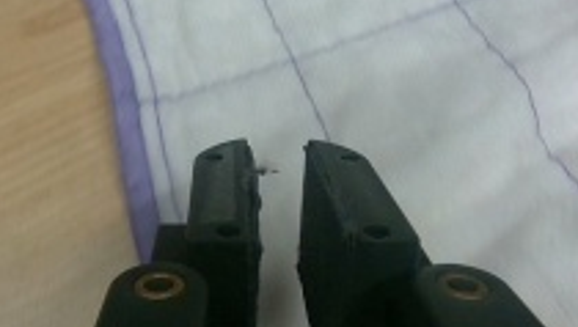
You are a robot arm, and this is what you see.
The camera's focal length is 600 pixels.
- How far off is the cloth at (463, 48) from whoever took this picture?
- Somewhere near 0.15 m.
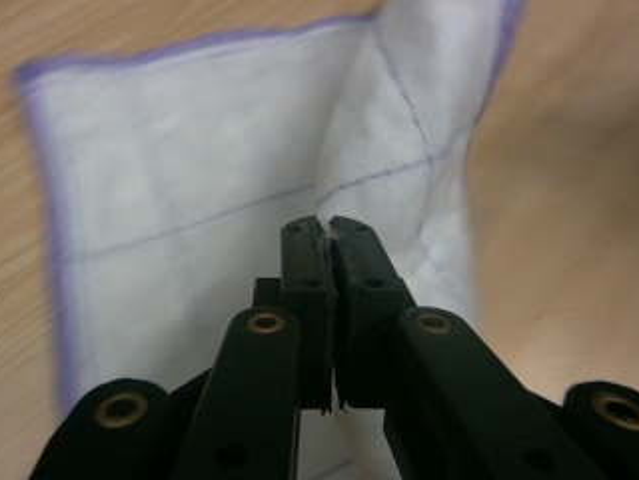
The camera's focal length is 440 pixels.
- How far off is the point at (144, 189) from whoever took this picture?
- Somewhere near 0.17 m.
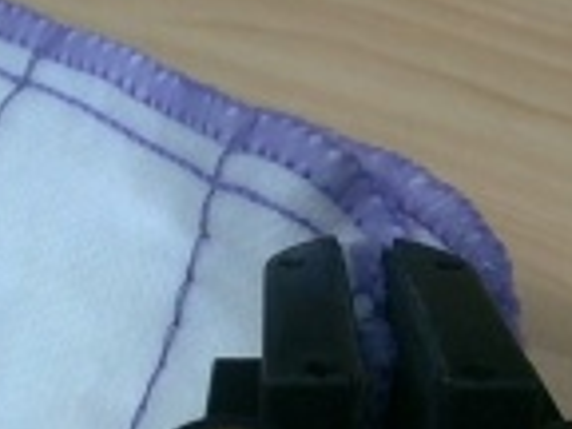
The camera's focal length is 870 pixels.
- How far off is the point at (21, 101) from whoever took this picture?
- Somewhere near 0.13 m.
